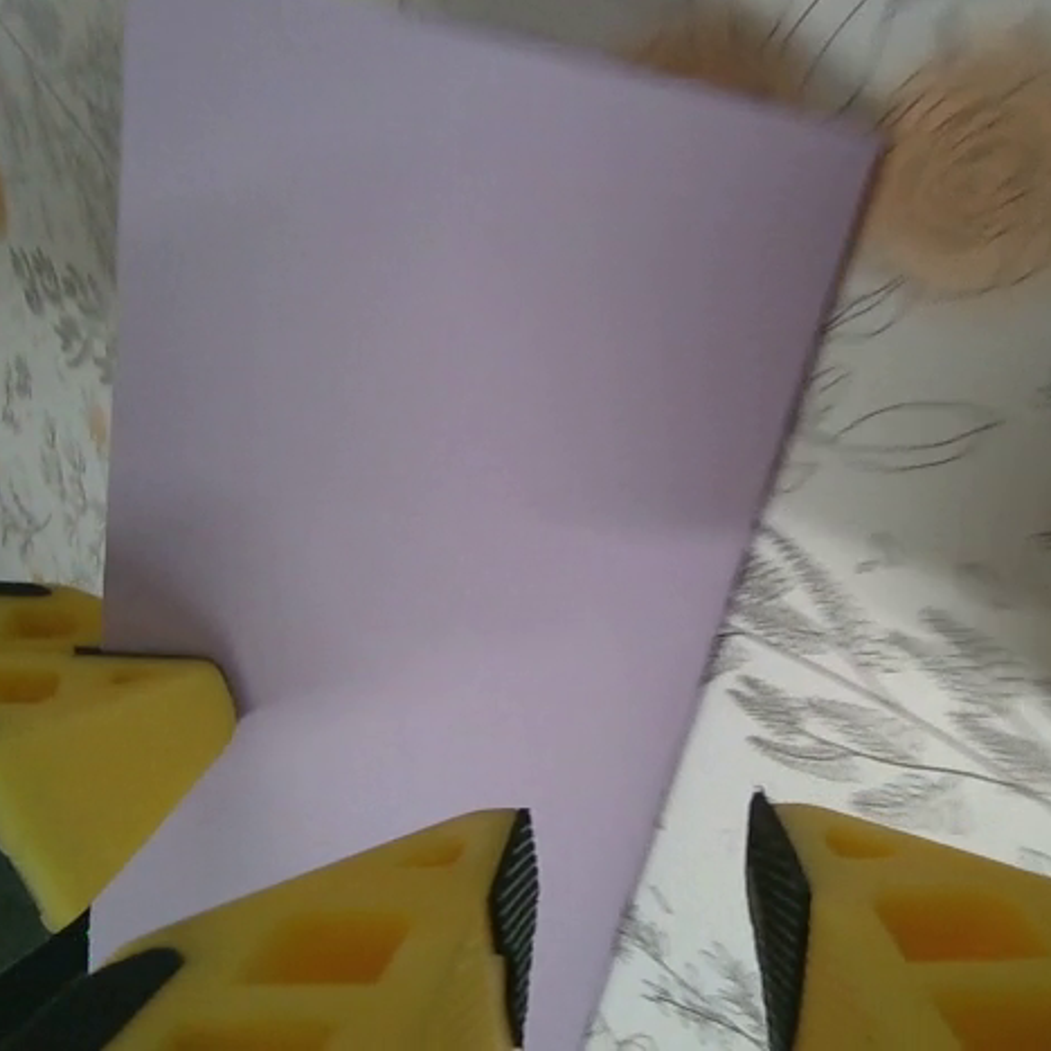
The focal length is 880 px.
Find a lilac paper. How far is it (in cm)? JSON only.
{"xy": [475, 298], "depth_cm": 12.3}
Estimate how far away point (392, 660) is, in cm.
14.5
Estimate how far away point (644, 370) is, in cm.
12.4
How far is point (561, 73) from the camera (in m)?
0.11
